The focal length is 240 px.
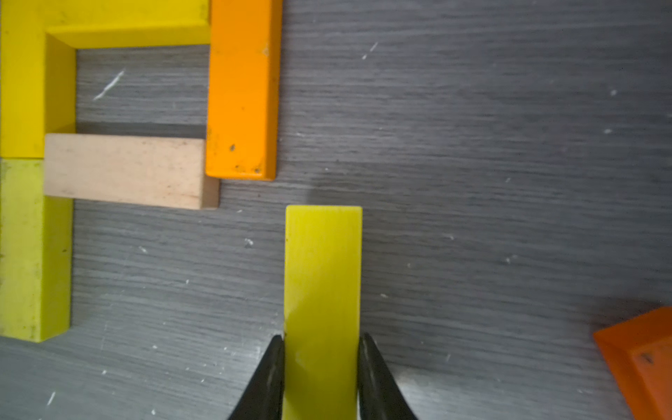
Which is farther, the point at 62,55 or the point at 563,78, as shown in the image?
the point at 62,55

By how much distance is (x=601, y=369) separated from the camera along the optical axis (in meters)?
0.092

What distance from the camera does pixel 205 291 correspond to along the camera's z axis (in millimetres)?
121

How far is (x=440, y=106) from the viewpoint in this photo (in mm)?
100

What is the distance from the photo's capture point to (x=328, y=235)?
0.085 meters

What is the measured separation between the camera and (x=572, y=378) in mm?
94

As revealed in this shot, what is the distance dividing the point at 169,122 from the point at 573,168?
0.184m

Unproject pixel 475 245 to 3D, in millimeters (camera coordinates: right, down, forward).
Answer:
(64, 13, 99)

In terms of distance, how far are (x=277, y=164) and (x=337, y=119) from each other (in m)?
0.035

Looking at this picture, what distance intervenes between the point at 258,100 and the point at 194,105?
0.043 m

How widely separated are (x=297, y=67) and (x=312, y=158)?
0.134 feet

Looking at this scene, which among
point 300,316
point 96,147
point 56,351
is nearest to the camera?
point 300,316

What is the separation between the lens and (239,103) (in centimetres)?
10.1

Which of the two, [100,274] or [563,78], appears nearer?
[563,78]

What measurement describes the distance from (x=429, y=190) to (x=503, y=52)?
60 millimetres

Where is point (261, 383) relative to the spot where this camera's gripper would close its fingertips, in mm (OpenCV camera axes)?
(-19, -4, -27)

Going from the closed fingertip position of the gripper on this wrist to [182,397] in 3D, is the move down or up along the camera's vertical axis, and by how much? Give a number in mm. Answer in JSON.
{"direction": "down", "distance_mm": 41}

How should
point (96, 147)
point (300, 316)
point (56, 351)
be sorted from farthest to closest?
point (56, 351), point (96, 147), point (300, 316)

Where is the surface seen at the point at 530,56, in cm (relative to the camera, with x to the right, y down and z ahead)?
(8.4, -5.9, 9.5)

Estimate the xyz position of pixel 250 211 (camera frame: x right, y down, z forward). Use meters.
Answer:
(-0.037, 0.000, 0.116)

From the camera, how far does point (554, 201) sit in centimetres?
9.4

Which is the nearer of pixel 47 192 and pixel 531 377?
pixel 531 377

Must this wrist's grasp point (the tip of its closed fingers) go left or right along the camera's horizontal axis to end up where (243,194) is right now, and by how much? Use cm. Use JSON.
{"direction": "left", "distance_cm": 4.1}

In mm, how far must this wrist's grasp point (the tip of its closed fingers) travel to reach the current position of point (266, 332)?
36

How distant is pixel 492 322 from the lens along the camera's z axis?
9.9 cm

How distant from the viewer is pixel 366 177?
10.5cm

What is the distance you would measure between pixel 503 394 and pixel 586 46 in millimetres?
135
